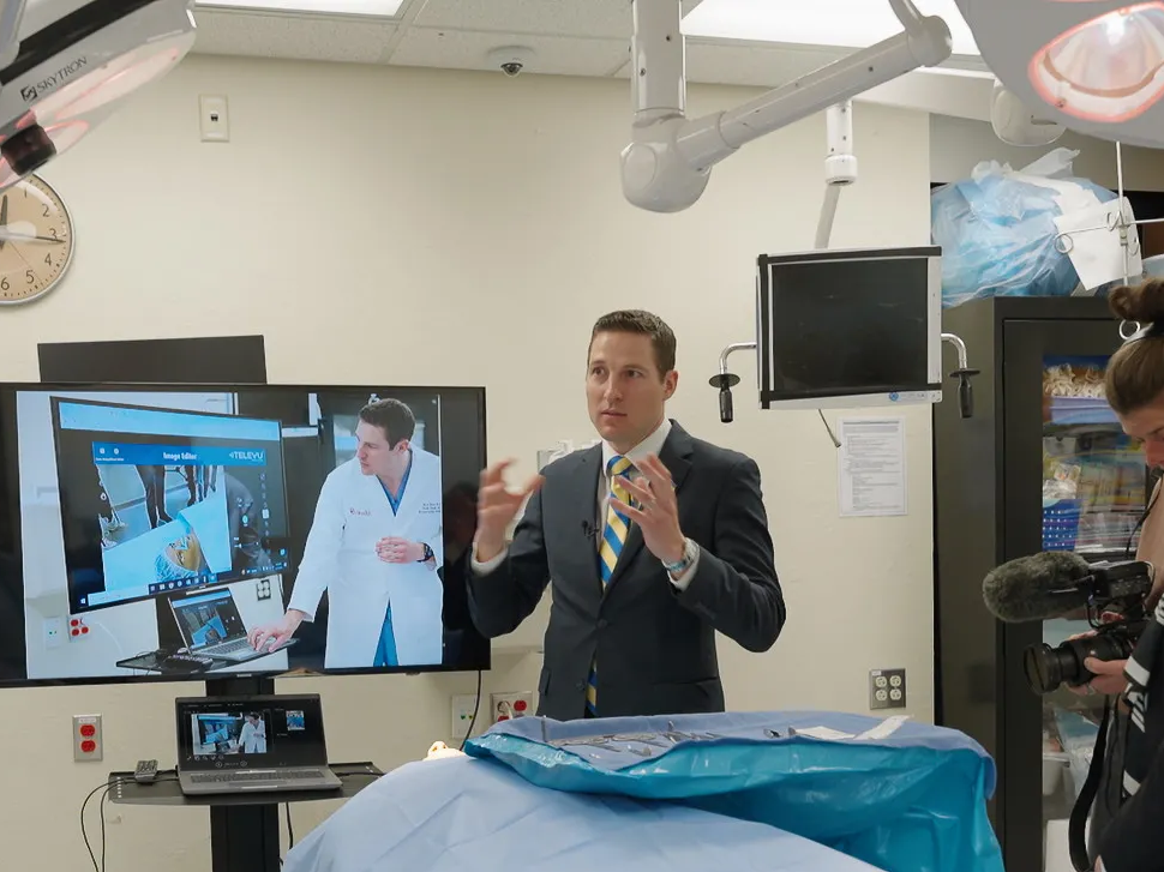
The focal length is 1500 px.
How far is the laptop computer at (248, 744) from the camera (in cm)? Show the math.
Endpoints: (178, 747), (325, 742)
True size ≈ 28.2 cm
Size in pixels = √((325 − 178)² + (747 − 742)²) = 147 px
Depth = focal length × true size ÷ size in pixels = 1500 × 28.2 ÷ 147 = 287.8 cm
